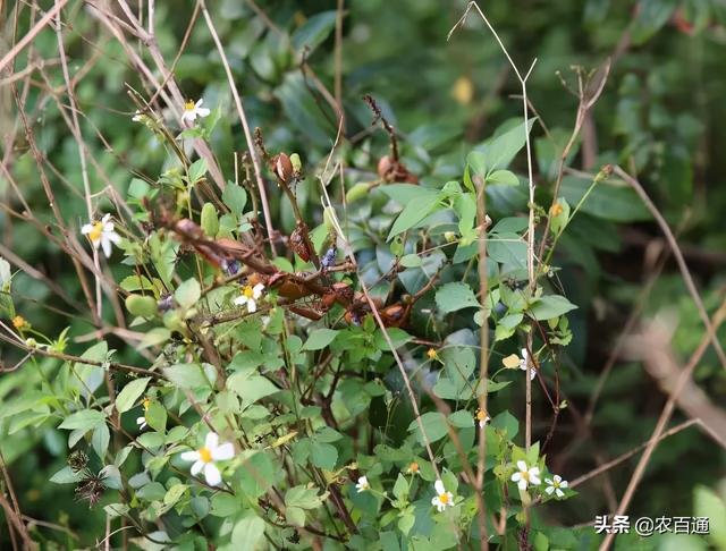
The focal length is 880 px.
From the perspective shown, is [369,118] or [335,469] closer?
[335,469]

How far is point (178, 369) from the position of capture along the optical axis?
76 centimetres

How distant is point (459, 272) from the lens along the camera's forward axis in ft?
3.42

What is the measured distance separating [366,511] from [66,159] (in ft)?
2.84

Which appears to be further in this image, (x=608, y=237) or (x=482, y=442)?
(x=608, y=237)

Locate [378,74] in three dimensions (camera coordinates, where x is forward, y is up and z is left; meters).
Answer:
(1.53, 0.35, -0.03)

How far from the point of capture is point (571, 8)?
2.04m

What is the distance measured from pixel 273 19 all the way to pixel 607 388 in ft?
3.40

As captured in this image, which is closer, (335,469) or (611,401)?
(335,469)

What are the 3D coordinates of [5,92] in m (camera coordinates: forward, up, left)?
(1.15, 0.24, 0.47)

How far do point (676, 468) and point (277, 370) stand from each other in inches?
49.8

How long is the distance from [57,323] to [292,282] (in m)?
0.87

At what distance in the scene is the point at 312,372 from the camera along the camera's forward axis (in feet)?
3.10

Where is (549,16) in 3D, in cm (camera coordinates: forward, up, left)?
(207, 61, -44)

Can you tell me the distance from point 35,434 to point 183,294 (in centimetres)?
62

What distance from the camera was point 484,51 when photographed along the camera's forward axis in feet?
7.39

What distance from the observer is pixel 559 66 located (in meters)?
2.03

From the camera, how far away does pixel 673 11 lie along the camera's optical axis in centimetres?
163

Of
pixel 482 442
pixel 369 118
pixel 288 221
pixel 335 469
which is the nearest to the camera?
pixel 482 442

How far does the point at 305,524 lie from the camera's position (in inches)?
35.0

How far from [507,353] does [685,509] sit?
31.5 inches

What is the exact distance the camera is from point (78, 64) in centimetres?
148

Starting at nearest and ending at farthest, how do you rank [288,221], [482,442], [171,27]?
[482,442] < [288,221] < [171,27]
